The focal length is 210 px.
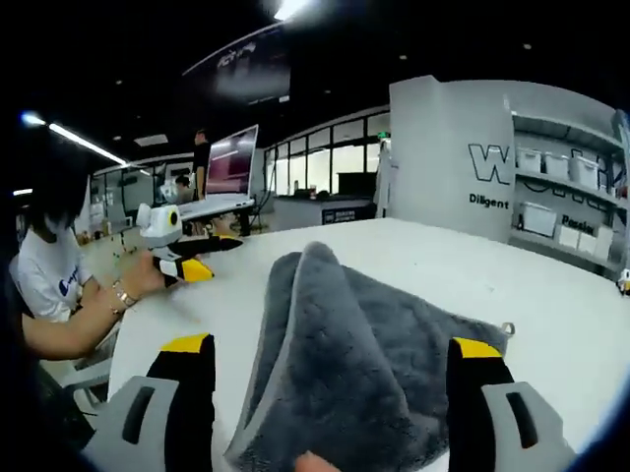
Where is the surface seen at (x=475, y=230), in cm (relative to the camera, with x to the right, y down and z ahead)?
(182.2, -18.8, 210.1)

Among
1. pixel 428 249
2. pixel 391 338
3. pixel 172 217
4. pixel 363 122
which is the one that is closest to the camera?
pixel 391 338

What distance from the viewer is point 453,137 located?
6.656ft

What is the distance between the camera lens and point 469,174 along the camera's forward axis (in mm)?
2021

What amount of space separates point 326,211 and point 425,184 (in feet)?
4.539

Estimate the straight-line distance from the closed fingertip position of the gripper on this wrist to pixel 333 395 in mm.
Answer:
60

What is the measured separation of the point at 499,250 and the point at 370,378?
771mm

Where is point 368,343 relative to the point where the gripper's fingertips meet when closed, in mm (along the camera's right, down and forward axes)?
(27, 36, 50)

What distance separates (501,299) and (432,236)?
50.9cm

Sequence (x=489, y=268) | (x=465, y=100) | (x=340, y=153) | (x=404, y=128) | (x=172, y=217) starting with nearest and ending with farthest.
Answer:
(x=172, y=217) < (x=489, y=268) < (x=465, y=100) < (x=404, y=128) < (x=340, y=153)

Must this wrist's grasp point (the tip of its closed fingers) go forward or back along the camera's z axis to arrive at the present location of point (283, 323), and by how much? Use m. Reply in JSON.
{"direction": "forward", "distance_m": 0.106}

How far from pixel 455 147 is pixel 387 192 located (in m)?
1.115

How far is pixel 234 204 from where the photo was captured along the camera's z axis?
0.549 m

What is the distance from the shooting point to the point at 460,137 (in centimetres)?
195.9

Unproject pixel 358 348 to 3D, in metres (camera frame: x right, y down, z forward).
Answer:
(0.028, 0.093, 0.171)

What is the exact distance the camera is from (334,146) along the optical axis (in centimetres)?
440.9

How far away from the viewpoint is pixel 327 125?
14.360ft

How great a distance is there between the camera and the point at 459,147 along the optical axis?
2018mm

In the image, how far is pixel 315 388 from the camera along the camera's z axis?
0.455 ft

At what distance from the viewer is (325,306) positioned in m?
0.241

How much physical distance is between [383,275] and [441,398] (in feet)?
0.993

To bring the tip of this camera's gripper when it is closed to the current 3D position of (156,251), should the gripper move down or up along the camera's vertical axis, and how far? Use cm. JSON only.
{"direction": "up", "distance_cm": 4.7}

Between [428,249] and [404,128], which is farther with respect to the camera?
[404,128]

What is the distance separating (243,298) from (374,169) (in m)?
3.925

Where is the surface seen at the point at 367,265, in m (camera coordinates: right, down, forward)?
(0.090, 0.044, 0.471)

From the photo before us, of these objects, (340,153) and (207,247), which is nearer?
(207,247)

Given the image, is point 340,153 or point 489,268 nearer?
point 489,268
